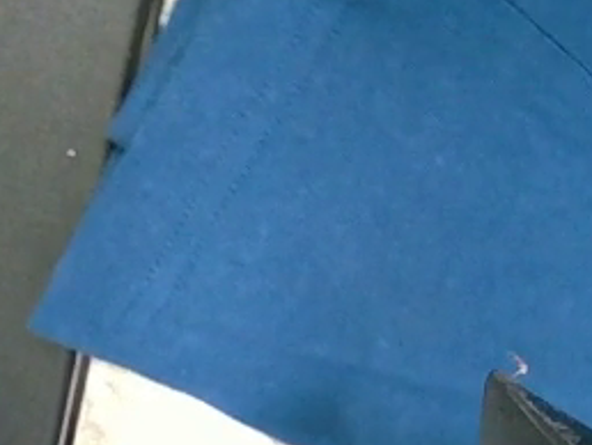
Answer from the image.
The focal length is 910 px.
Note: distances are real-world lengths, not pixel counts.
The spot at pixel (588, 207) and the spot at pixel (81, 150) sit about 0.117 meters from each other.
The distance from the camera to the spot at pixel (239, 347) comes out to 0.210 meters.
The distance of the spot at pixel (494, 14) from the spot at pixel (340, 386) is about 0.090 meters.
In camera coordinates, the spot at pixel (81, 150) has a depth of 0.209 meters.
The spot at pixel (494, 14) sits 0.197 meters from the camera.
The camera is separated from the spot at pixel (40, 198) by 0.210 meters.
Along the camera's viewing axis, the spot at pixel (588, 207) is 0.209 meters out.
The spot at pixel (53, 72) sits 0.205 meters from the camera.
